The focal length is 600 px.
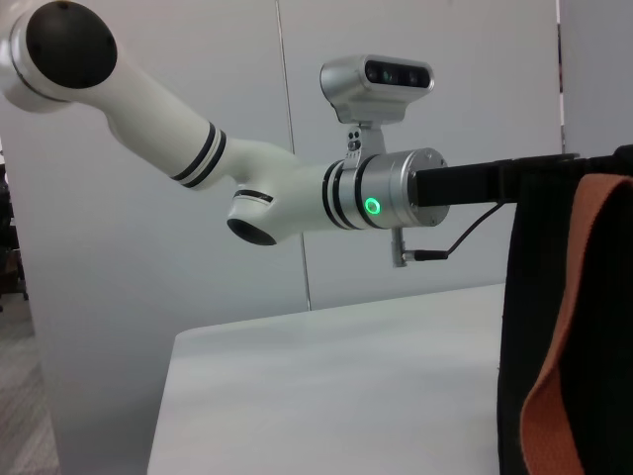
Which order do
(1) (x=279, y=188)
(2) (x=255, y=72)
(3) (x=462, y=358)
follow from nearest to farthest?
(1) (x=279, y=188) → (3) (x=462, y=358) → (2) (x=255, y=72)

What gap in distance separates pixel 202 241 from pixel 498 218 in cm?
44.1

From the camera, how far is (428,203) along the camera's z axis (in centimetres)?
42.6

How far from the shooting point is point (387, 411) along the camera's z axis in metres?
0.498

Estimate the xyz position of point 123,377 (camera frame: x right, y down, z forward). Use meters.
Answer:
(-0.286, 0.198, 0.863)

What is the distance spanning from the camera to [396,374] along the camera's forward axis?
0.578 m

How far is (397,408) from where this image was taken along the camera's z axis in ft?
1.649

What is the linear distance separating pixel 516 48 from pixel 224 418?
657 millimetres

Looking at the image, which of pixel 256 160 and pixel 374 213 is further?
pixel 256 160

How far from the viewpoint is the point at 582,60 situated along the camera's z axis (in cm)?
82.9

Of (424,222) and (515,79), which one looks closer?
(424,222)

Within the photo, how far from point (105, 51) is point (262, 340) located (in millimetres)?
403

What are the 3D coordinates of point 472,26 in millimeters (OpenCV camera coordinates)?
(210, -300, 850)

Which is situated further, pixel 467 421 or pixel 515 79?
pixel 515 79

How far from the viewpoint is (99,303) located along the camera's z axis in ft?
2.765

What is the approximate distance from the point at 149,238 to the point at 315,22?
37.5cm

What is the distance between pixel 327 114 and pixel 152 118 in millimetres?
407

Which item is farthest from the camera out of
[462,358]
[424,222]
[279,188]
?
[462,358]

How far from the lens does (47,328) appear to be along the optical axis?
0.840 metres

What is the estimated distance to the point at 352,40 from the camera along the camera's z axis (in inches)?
32.67

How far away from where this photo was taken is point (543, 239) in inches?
12.58

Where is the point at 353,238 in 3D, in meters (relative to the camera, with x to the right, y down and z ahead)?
(0.045, 0.000, 0.878)

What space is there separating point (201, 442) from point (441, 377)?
225 millimetres
